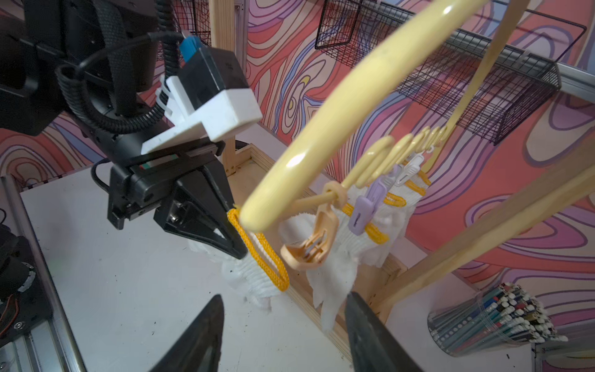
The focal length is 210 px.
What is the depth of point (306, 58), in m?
0.668
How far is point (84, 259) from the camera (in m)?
0.440
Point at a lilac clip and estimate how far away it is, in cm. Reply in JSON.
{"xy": [366, 205], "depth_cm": 19.3}
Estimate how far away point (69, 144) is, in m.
0.585
